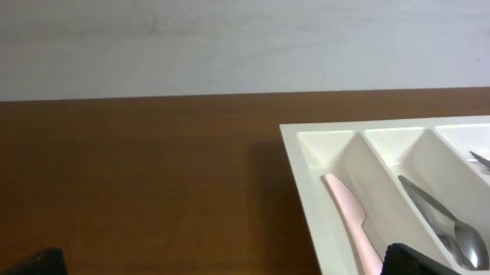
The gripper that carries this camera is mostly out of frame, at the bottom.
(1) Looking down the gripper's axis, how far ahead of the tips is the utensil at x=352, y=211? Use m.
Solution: Around 0.210 m.
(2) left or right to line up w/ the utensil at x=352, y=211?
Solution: Right.
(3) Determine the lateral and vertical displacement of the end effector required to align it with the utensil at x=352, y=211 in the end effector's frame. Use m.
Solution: Right by 0.131 m, down by 0.142 m.
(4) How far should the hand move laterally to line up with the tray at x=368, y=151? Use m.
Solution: Right by 0.156 m.
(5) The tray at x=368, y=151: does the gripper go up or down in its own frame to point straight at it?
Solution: Down.
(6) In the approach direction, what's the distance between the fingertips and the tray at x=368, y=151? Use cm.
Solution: Around 25.7 cm.
